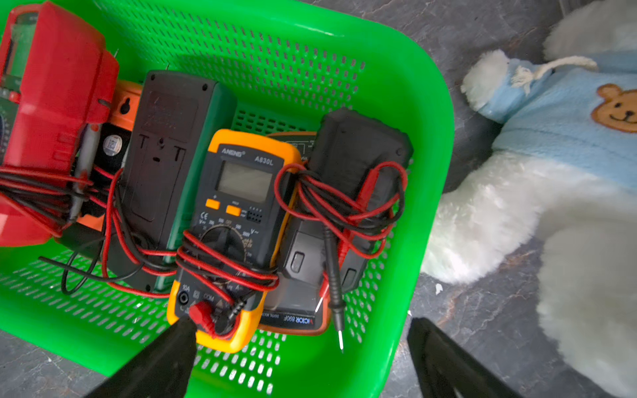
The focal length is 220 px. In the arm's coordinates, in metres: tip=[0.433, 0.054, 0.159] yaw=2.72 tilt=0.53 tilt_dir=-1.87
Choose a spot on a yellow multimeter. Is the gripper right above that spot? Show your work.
Yellow multimeter: pixel (240, 219)
Where the gripper would land: (315, 281)
Offset right in the picture ≈ -0.052 m
Offset up in the picture ≈ 0.042 m
Picture right, in the arm's axes = (cos(yaw), sin(yaw)) = (cos(2.72), sin(2.72)) = (-0.912, 0.409)
Picture up, in the arm's axes = (-sin(yaw), cos(yaw)) = (-0.409, -0.912)
Move = offset right × picture right + offset up × picture up = -0.052 × (-0.912, 0.409) + 0.042 × (-0.409, -0.912) = (0.030, -0.060) m
Target = tip + move = (0.433, 0.054) + (0.030, -0.060) = (0.463, -0.006) m
Distance to move = √(0.030² + (-0.060)²) = 0.067 m
Lined up (within 0.02 m)? 0.067 ≥ 0.02, so no
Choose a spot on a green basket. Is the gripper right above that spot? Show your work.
Green basket: pixel (302, 60)
Where the gripper would land: (315, 281)
Offset right in the picture ≈ -0.011 m
Offset up in the picture ≈ 0.159 m
Picture right, in the arm's axes = (cos(yaw), sin(yaw)) = (cos(2.72), sin(2.72)) = (-0.912, 0.409)
Picture up, in the arm's axes = (-sin(yaw), cos(yaw)) = (-0.409, -0.912)
Move = offset right × picture right + offset up × picture up = -0.011 × (-0.912, 0.409) + 0.159 × (-0.409, -0.912) = (-0.055, -0.150) m
Target = tip + move = (0.433, 0.054) + (-0.055, -0.150) = (0.378, -0.096) m
Distance to move = √((-0.055)² + (-0.150)²) = 0.160 m
Lined up (within 0.02 m)? 0.160 ≥ 0.02, so no
